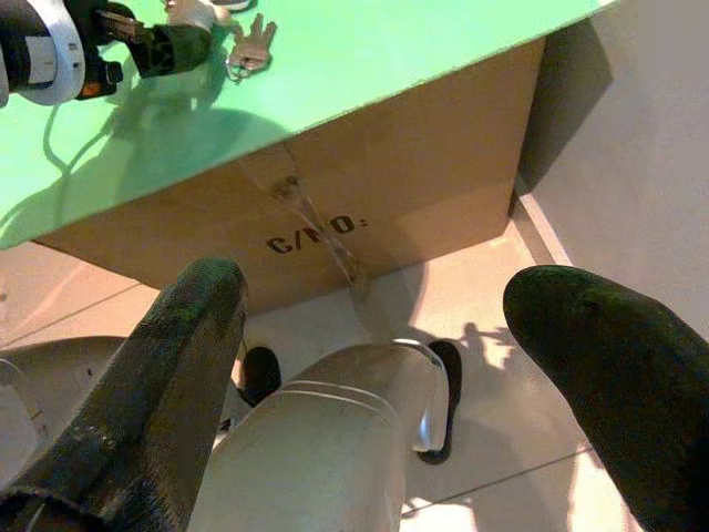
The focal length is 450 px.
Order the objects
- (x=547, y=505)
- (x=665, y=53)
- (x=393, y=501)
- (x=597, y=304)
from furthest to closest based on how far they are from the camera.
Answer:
(x=547, y=505), (x=665, y=53), (x=393, y=501), (x=597, y=304)

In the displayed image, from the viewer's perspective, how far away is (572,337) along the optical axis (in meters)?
0.08

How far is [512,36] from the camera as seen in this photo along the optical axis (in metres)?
0.29

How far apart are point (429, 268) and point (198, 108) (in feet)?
1.77

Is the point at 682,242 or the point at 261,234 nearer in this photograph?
the point at 682,242

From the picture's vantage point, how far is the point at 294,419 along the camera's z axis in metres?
0.20

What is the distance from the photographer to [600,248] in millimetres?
545

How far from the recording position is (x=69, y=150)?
365 millimetres

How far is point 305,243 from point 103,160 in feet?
0.87

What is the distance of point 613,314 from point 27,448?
35.9cm

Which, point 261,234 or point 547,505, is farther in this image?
point 547,505

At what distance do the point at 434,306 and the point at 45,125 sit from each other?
598 millimetres

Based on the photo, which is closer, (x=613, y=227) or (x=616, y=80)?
(x=616, y=80)

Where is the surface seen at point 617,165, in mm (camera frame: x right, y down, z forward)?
(264, -99, 438)

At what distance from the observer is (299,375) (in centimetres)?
26.3

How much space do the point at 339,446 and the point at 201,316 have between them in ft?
0.44

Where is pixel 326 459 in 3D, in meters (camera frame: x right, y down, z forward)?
(-0.009, 0.077, 0.179)

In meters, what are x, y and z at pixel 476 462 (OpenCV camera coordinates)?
(0.196, 0.305, 0.692)

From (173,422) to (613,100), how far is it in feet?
1.51

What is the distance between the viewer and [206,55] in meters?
0.34

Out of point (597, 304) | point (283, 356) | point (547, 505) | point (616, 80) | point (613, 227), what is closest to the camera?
point (597, 304)

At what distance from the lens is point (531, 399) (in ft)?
2.29

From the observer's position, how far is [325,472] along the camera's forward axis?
172mm
